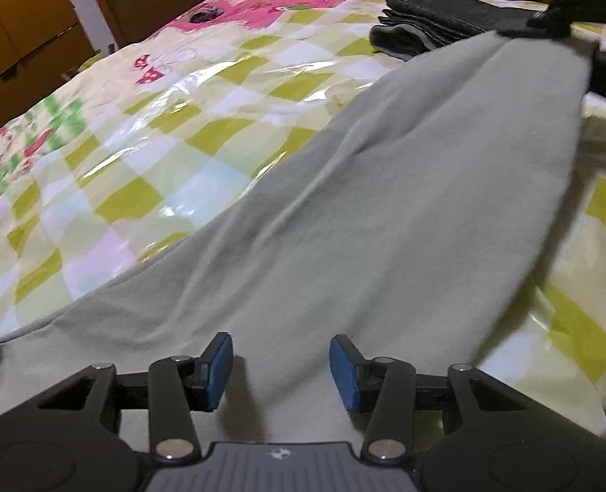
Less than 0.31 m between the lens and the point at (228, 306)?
Yes
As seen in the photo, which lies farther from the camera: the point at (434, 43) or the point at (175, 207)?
The point at (434, 43)
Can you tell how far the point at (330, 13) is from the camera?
0.533 m
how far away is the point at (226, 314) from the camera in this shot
0.171 m
